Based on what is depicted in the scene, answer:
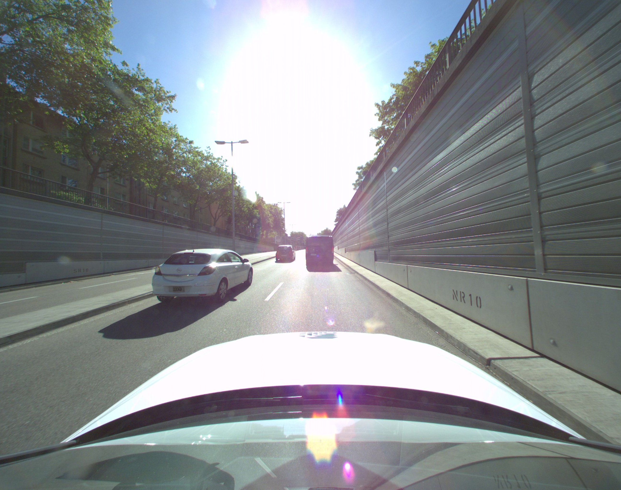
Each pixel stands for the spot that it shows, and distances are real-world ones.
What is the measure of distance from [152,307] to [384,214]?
812cm

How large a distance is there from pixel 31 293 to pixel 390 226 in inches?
562

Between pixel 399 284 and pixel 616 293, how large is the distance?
5.82 meters

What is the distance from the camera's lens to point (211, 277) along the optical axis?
567 centimetres

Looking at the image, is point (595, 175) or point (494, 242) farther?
point (494, 242)

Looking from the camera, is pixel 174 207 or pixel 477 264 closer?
pixel 477 264

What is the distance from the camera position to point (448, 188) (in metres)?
4.77

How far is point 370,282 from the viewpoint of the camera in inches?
358

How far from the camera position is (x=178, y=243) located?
2360cm

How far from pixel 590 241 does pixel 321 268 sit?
12737 millimetres

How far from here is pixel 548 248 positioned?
2.73 meters

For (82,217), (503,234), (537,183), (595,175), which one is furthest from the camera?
(82,217)

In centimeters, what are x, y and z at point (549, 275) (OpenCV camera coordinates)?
(275, 37, 273)

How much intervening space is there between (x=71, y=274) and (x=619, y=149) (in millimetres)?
20115

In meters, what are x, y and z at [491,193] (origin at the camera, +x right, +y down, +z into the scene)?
(2.72, -0.76, 3.59)

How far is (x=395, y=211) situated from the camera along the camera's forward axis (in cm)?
793

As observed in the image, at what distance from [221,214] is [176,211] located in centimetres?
1165

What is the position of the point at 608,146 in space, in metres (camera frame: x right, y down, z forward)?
(2.69, -0.88, 2.13)

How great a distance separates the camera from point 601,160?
2.20 metres

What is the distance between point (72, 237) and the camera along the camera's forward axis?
13.4m

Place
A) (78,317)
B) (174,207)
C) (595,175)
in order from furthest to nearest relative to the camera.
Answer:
1. (174,207)
2. (78,317)
3. (595,175)

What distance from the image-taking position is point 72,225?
44.1 ft

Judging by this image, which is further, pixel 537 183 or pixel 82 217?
pixel 82 217
